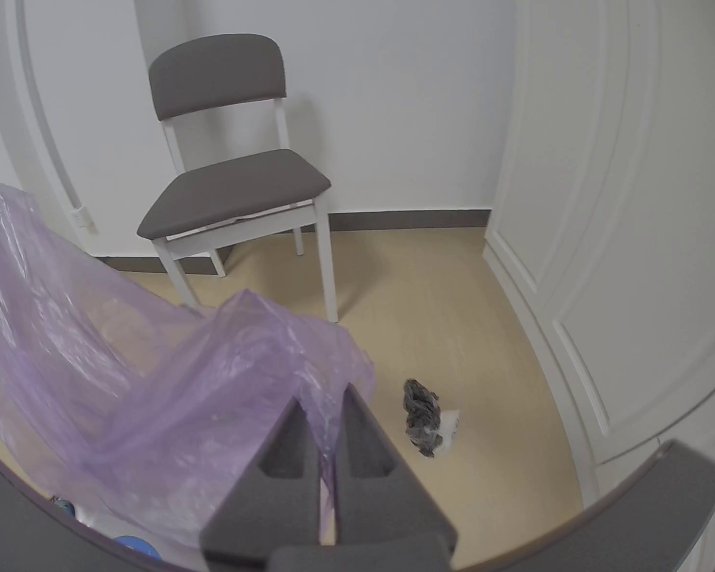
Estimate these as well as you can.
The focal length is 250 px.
Please report the distance between the lens and the point at [263, 212].
Options: 26.4 inches | 18.2 inches | 12.6 inches
Answer:
18.2 inches
So how much further back is the point at [460, 285] than the point at [474, 339], then?
Options: 6.1 inches | 10.8 inches
Answer:
6.1 inches
The point at [474, 339] from the point at [460, 285], distance?
Options: 36.7 inches | 14.0 inches | 22.7 inches | 8.7 inches
Answer:
8.7 inches
Estimate depth: the point at [378, 249].
Options: 85.5 inches | 181.8 inches | 40.2 inches
Answer:
40.2 inches
What is the distance between the camera and the point at [412, 260]?
Options: 61.7 inches | 100.0 inches | 38.0 inches | 23.4 inches
Answer:
38.0 inches
Could you estimate how far the point at [438, 124] is from the camera?
Options: 31.7 inches | 57.5 inches
Answer:
31.7 inches
